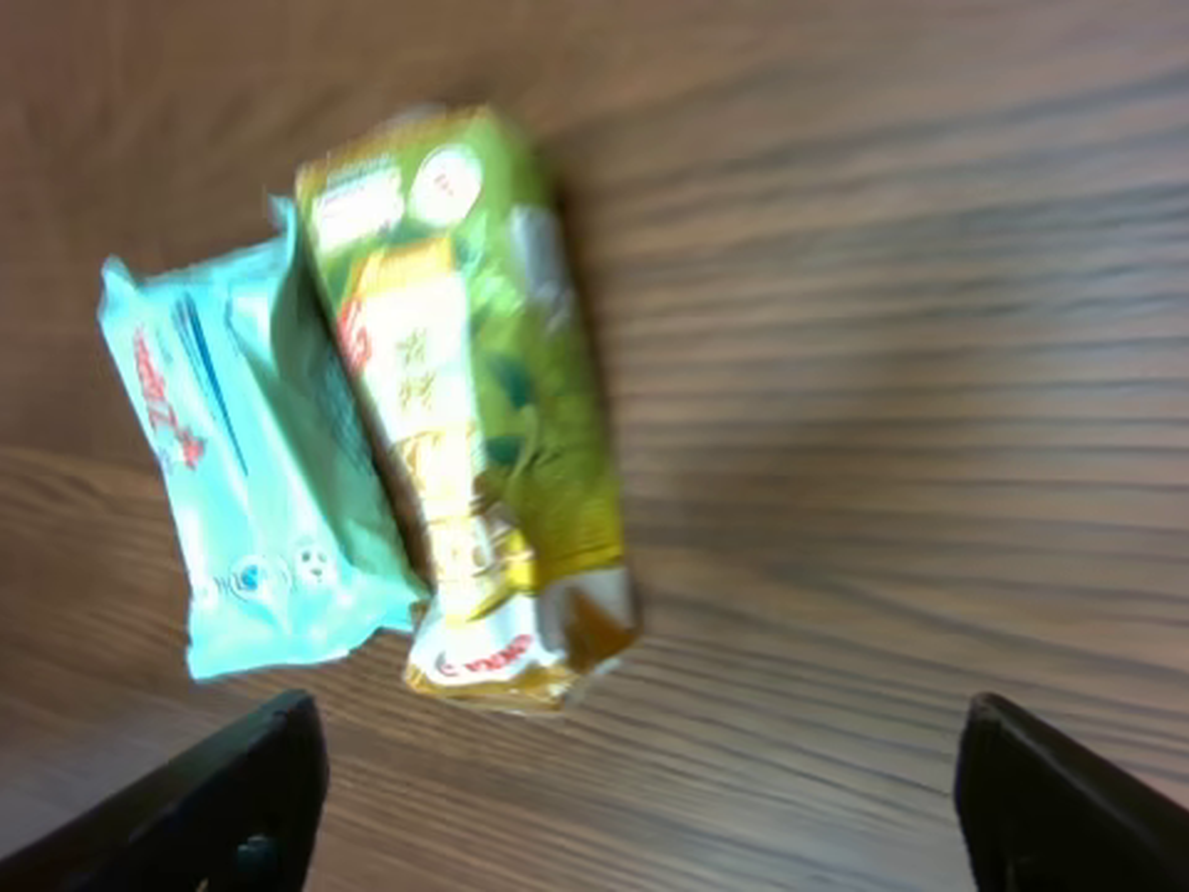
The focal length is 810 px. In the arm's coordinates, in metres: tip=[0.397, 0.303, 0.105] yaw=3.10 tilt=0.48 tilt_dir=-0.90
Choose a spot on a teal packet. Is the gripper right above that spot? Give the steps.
Teal packet: at (234, 380)
Going straight down, the gripper lands at: (781, 557)
Error right in the picture ~ -0.137 m
Error up in the picture ~ 0.043 m
Picture right, in the arm's axes = (cos(yaw), sin(yaw)) = (cos(3.10), sin(3.10)) = (-0.999, 0.042)
Picture up, in the arm's axes = (-sin(yaw), cos(yaw)) = (-0.042, -0.999)
Move = error right * picture right + error up * picture up = -0.137 * (-0.999, 0.042) + 0.043 * (-0.042, -0.999) = (0.135, -0.049) m
New position = tip + move = (0.397, 0.303) + (0.135, -0.049) = (0.532, 0.254) m
Distance to move = sqrt(0.135**2 + (-0.049)**2) = 0.144 m
Lined up (within 0.02 m)? 0.144 >= 0.02, so no
